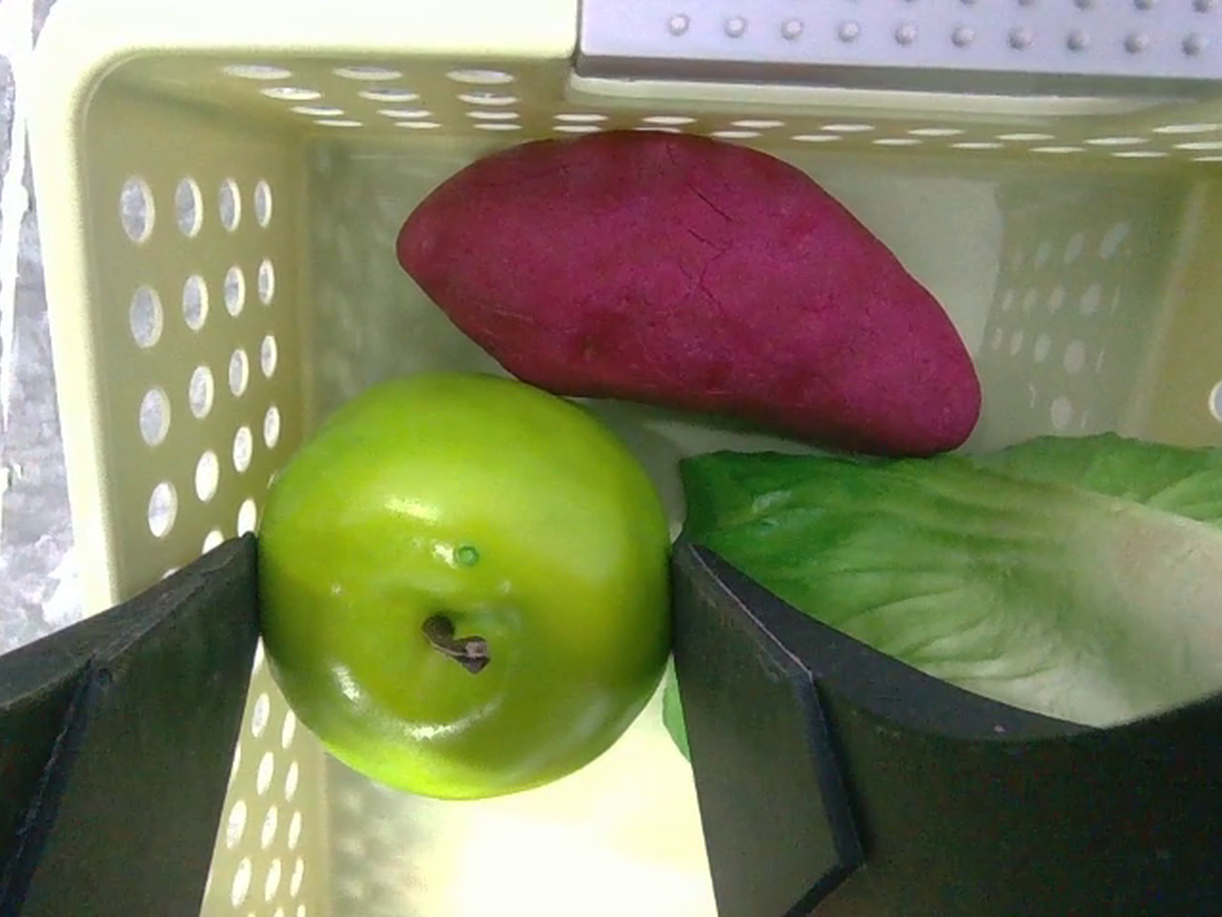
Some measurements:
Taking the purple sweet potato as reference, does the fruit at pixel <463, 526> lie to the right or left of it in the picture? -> left
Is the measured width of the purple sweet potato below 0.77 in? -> no
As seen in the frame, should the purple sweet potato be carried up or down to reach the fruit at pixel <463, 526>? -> down
